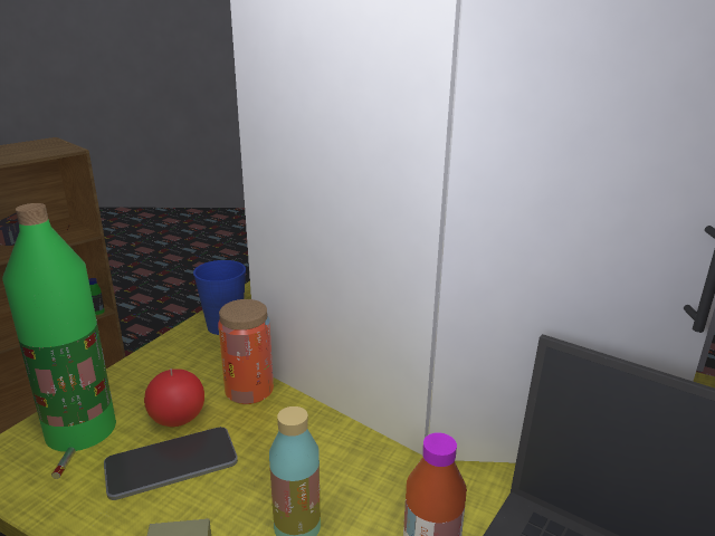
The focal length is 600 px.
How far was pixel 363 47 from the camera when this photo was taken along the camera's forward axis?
24.44 inches

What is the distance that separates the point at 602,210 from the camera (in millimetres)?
609

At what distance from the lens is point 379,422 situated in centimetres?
79.5

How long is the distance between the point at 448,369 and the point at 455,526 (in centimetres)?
18.8

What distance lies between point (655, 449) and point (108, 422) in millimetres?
648

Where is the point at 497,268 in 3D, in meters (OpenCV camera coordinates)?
(0.149, 0.001, 0.640)

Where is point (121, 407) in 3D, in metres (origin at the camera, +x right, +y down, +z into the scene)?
(-0.332, 0.196, 0.845)

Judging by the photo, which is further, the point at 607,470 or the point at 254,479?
the point at 254,479

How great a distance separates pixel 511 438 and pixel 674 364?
0.670 feet

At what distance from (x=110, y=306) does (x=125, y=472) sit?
5.397 ft

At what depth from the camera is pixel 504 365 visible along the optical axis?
0.690 meters

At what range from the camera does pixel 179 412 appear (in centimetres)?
77.5

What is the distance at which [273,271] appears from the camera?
83.2cm

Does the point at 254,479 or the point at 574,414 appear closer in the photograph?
the point at 574,414

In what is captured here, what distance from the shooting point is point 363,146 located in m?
0.663

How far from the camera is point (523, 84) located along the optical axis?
56.1 cm

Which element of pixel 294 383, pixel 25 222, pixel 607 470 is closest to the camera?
pixel 607 470
